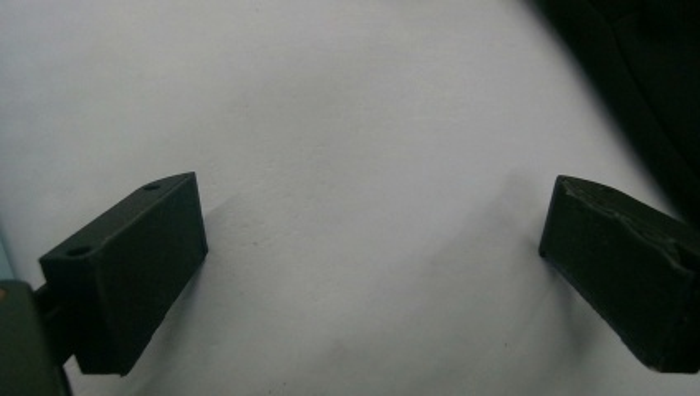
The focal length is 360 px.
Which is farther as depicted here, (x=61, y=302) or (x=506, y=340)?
(x=506, y=340)

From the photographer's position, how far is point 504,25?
135 mm

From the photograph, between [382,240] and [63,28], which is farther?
[63,28]

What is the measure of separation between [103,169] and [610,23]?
18.1 cm

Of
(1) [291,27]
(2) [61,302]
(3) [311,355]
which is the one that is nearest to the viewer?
(2) [61,302]

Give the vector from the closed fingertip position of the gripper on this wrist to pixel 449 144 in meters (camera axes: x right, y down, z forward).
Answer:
(0.022, -0.019, 0.002)

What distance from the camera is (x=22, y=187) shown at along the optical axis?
0.103 meters

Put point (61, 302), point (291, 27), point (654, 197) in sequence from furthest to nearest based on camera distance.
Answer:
1. point (291, 27)
2. point (654, 197)
3. point (61, 302)

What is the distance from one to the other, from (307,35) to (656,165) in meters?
0.124

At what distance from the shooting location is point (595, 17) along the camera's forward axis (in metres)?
0.138

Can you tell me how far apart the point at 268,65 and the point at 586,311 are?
12.2 centimetres

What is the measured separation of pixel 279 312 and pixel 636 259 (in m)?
0.076

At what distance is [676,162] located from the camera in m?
0.113

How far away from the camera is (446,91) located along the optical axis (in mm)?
122

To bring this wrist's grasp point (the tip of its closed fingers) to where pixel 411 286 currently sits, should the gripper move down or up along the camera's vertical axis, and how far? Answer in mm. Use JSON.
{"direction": "down", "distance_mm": 21}

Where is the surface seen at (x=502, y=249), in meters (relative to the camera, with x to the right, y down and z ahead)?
(0.042, 0.014, 0.100)

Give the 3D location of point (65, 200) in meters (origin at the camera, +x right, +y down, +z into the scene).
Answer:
(-0.082, 0.001, 0.102)

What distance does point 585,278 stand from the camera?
0.248ft

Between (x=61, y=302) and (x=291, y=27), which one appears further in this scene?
(x=291, y=27)

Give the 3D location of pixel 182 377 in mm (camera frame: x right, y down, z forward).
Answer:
(-40, 42, 84)

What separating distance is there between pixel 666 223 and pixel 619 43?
3.92 inches

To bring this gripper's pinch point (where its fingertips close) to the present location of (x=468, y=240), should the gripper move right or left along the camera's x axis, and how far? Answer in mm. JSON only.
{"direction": "right", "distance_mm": 23}

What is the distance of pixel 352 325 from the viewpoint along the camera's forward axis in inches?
3.56

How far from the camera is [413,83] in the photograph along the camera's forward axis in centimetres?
12.2

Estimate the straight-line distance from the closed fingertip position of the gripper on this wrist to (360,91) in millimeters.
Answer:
39

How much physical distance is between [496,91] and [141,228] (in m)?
0.113

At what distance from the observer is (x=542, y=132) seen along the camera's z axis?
4.57 inches
